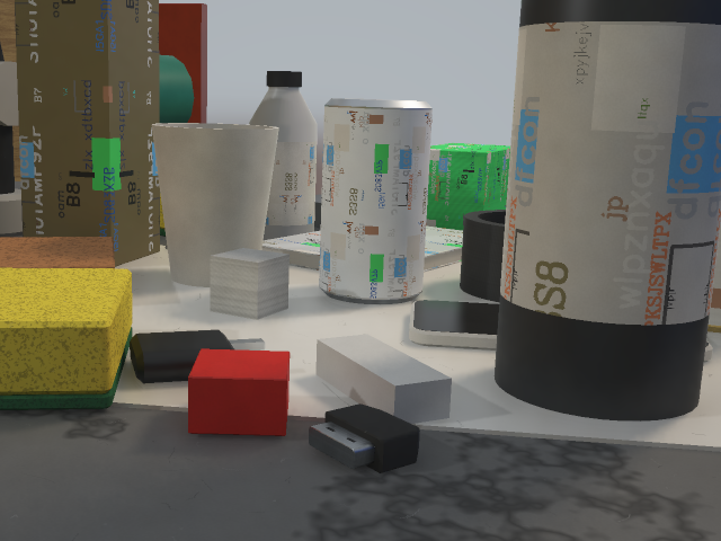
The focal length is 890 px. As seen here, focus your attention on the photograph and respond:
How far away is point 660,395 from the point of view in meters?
0.365

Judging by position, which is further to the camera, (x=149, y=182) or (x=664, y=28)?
(x=149, y=182)

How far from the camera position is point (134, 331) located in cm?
46.1

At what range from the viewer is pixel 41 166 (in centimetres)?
61.8

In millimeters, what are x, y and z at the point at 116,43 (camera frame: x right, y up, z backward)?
(-165, 154, -598)

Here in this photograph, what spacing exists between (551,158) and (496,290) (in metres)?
0.212

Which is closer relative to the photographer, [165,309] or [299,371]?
[299,371]

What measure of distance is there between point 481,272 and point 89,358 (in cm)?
29.2

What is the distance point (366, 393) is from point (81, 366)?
0.373ft

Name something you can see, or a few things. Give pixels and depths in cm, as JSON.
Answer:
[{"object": "block", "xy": [239, 392], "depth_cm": 32.7}, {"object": "bottle", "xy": [290, 156], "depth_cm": 74.4}, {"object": "sponge", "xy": [30, 340], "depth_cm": 33.9}]

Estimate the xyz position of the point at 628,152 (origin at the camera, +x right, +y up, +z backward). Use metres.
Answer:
(0.101, 0.045, -0.344)

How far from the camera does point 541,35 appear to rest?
1.174 feet

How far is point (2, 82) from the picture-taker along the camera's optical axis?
0.711 metres

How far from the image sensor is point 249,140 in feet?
1.808

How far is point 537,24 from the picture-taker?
14.15 inches

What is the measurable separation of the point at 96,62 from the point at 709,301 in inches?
16.39

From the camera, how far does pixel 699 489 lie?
0.307 metres
